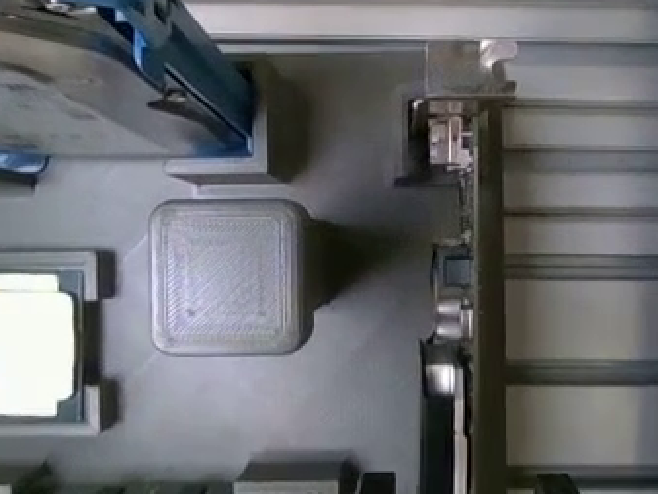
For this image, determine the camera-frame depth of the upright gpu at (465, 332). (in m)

0.203 m

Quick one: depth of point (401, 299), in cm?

27.8 cm

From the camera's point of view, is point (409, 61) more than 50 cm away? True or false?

False

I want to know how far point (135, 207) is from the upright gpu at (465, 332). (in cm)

13.9 cm

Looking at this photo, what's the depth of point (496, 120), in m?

0.275 m

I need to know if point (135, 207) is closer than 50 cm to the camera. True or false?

True

